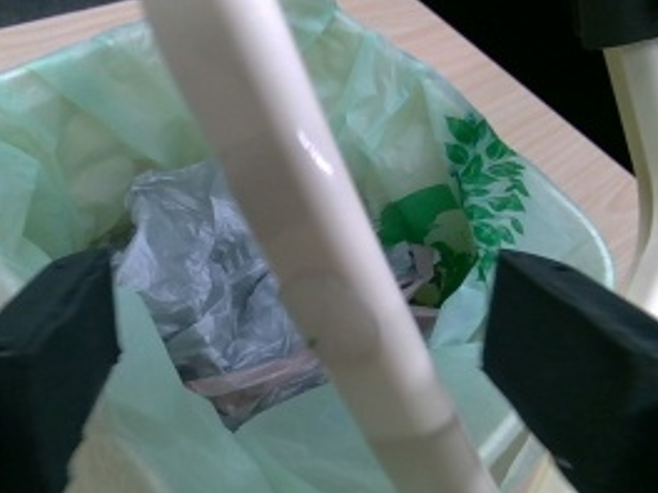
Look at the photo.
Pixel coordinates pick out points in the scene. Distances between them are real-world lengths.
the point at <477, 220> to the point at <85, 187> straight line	5.3 inches
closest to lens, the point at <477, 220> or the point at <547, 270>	the point at <547, 270>
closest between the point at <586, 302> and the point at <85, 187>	the point at <586, 302>
